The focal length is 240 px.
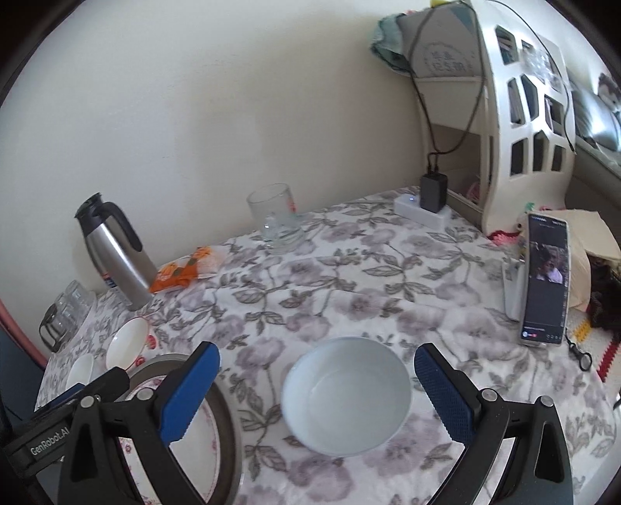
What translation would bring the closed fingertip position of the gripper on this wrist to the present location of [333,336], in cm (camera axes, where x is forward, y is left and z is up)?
(15.5, -2.2, -4.0)

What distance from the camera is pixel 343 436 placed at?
17.8 centimetres

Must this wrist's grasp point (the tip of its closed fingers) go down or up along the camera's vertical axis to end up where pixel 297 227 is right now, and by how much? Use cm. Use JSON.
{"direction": "up", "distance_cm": 12.4}

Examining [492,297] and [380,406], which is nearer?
[380,406]

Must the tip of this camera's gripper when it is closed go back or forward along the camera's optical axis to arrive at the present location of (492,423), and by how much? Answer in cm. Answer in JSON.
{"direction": "back", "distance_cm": 8.3}

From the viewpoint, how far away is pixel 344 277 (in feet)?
1.18

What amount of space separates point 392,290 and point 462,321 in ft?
0.35

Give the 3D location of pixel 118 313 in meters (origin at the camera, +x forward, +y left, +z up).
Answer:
(0.446, 0.494, -0.100)

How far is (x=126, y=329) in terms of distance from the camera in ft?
1.03

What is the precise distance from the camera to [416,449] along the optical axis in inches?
6.50

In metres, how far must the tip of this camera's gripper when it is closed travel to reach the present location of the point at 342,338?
0.10

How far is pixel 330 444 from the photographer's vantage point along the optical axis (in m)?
0.17

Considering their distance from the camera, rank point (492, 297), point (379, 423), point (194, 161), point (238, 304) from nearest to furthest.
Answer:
point (379, 423) < point (492, 297) < point (238, 304) < point (194, 161)

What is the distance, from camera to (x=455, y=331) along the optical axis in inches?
9.58

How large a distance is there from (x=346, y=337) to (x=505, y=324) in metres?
0.21

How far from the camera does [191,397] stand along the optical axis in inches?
2.98

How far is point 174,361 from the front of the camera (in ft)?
0.79

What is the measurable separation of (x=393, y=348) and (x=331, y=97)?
512 mm

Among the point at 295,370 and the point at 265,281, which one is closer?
the point at 295,370

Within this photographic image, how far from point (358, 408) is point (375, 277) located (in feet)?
0.64

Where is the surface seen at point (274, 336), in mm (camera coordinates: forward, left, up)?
(309, 54, -84)

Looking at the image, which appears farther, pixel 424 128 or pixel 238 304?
pixel 424 128

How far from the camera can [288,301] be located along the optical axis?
0.34 metres

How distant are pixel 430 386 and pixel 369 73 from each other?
0.60 m

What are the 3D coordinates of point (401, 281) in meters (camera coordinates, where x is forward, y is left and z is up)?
(0.325, -0.123, -0.011)

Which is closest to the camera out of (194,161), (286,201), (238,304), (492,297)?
(492,297)

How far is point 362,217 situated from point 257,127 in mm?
305
